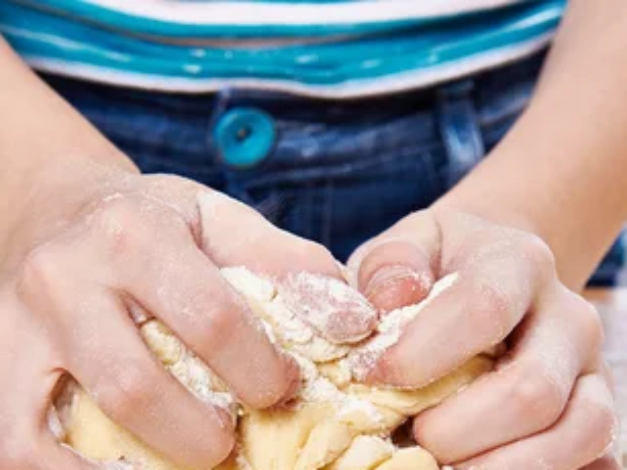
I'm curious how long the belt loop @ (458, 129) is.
Approx. 0.050m.

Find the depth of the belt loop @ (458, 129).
Approx. 1.035m.

